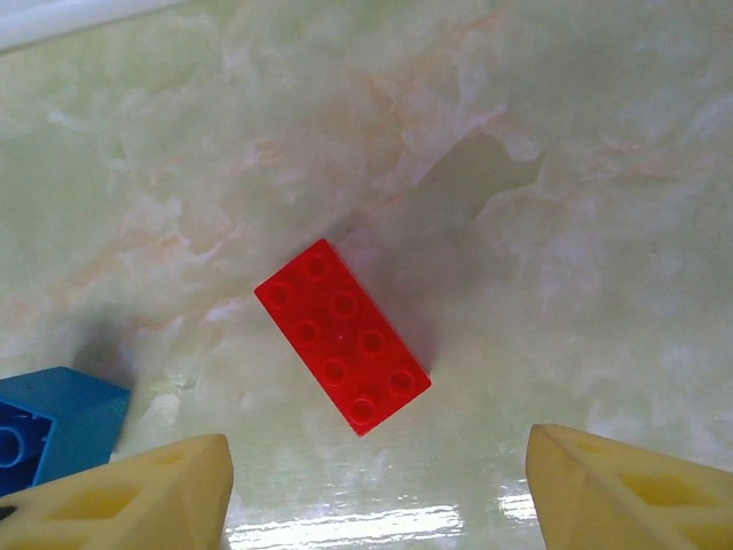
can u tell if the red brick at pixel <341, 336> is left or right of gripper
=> Confirmed: left.
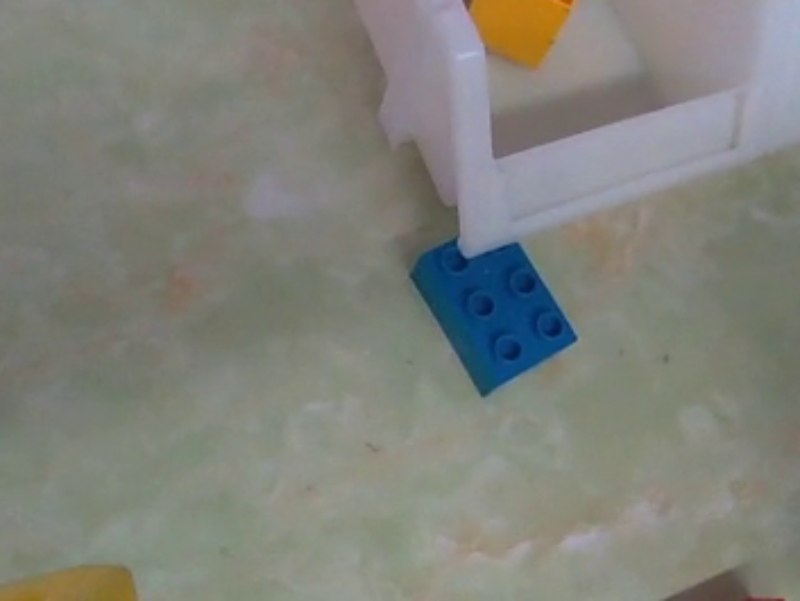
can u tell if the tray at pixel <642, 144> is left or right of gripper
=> Confirmed: right.
